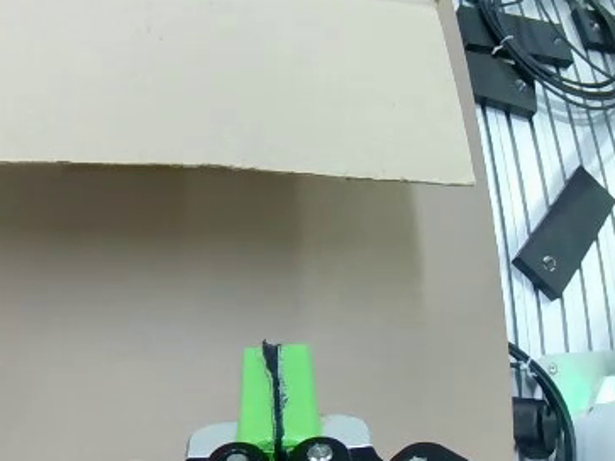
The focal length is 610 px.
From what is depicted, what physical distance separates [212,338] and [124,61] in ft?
0.549

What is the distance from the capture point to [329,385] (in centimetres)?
36.3

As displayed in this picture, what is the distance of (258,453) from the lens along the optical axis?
10.8 centimetres

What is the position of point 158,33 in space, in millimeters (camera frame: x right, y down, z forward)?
(-78, -105, 309)

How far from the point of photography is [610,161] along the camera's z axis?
26.37 inches

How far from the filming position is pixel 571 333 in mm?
574

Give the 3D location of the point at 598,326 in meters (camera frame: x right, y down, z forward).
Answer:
(0.303, 0.099, 0.583)

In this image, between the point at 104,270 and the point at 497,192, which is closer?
the point at 104,270

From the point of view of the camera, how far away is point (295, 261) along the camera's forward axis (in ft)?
1.273

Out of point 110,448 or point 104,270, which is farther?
point 104,270

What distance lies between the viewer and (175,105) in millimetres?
291

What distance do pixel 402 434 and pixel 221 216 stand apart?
7.02 inches

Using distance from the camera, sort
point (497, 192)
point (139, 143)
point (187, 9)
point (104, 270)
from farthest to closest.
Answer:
point (497, 192) → point (104, 270) → point (187, 9) → point (139, 143)

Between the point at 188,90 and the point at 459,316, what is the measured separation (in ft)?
0.744

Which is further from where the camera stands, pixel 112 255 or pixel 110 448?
pixel 112 255

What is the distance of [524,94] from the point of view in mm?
658

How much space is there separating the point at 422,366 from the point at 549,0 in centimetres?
60.1

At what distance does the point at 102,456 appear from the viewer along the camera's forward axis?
320 mm

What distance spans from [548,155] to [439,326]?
1.154 feet

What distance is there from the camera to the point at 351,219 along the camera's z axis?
407 mm

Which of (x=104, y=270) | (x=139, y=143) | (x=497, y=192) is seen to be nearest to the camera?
(x=139, y=143)

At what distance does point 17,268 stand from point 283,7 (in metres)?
0.225

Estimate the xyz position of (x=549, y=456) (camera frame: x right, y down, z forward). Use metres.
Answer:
(0.218, 0.198, 0.491)
